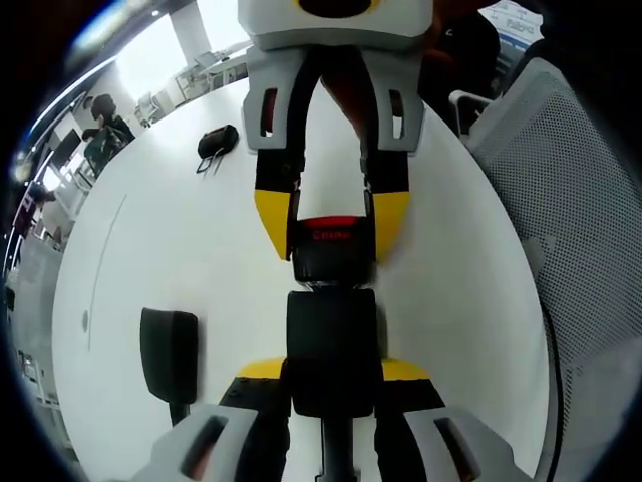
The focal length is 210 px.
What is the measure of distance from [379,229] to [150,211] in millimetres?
288

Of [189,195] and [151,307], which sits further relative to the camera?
[189,195]

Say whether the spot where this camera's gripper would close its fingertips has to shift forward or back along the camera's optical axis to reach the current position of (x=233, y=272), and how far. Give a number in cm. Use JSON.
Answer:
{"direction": "forward", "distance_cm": 3.9}

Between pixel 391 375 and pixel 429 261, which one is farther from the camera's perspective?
pixel 429 261

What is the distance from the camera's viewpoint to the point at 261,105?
0.278ft

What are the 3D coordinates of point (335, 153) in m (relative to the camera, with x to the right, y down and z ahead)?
(0.004, -0.107, 0.200)

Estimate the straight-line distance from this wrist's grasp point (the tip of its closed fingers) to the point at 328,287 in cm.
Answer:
4.2

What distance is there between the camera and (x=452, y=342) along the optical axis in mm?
118

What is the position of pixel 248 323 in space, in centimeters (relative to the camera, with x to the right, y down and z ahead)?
(-5.9, 4.7, 13.7)

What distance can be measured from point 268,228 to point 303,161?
0.044 metres

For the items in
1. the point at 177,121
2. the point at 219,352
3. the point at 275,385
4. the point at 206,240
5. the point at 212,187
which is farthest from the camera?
the point at 177,121

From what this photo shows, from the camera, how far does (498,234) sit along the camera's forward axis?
14.7 cm

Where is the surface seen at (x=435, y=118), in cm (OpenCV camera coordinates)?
(14.7, -19.4, 22.6)

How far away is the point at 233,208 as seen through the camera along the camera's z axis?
0.183m

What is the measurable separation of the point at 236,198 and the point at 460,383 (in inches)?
9.63

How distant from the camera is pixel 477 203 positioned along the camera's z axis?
0.162 m

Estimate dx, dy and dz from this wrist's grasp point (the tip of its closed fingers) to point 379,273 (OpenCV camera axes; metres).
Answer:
(0.030, -0.047, 0.029)

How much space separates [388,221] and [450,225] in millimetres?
77

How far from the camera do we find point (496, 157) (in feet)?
0.580

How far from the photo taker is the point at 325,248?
0.127 metres

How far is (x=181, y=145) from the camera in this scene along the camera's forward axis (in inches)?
10.67

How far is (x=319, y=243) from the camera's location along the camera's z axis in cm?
12.8

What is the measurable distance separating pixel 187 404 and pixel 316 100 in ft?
1.312

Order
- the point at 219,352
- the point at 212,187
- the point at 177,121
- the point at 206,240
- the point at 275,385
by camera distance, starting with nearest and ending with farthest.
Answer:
the point at 275,385 < the point at 219,352 < the point at 206,240 < the point at 212,187 < the point at 177,121

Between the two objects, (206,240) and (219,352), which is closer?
(219,352)

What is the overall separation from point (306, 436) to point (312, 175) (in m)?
0.213

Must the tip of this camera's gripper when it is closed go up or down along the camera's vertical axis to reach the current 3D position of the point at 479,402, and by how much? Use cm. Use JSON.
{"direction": "down", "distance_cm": 4.4}
